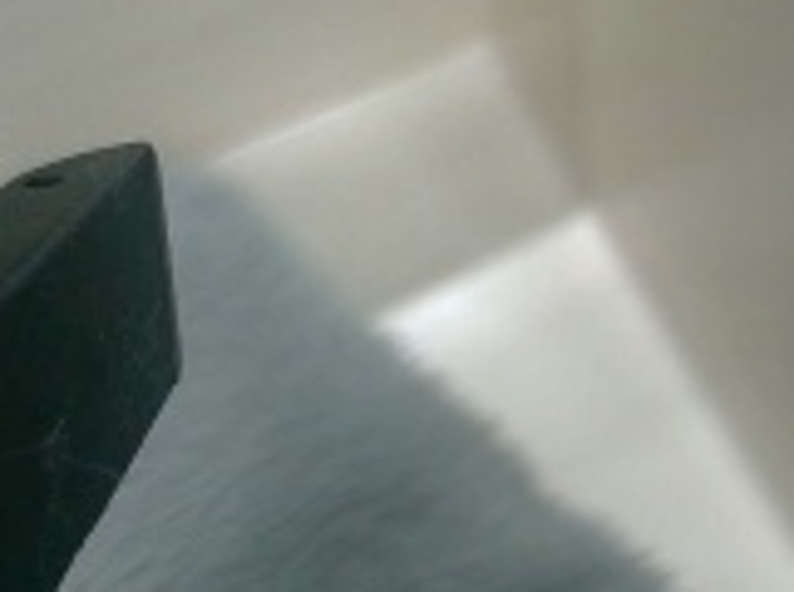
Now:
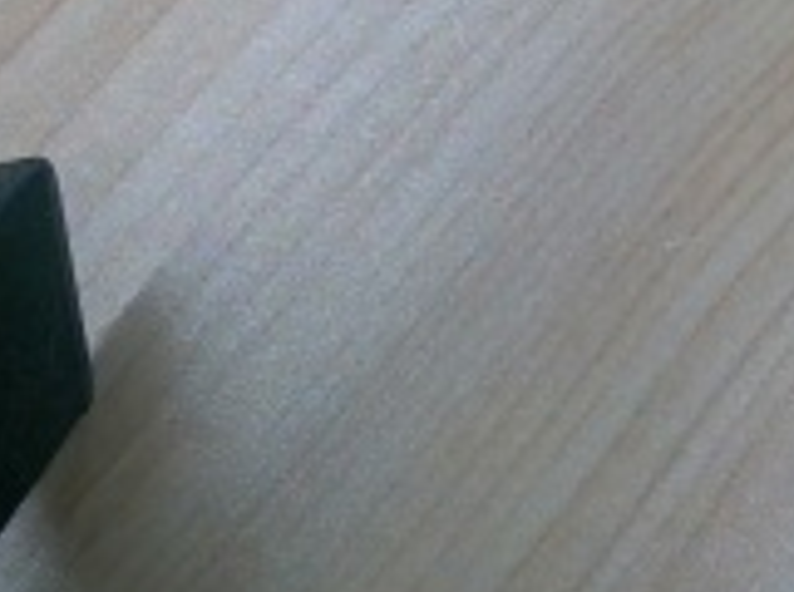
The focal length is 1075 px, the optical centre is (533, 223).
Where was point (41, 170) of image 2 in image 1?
on the gripper
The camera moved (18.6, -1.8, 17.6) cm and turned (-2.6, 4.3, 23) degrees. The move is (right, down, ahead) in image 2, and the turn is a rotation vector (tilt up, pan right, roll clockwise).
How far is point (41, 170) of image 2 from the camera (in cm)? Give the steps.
Match in image 1: it moves with the camera, so can't triangulate
Depth by eye ≈ 8.0 cm
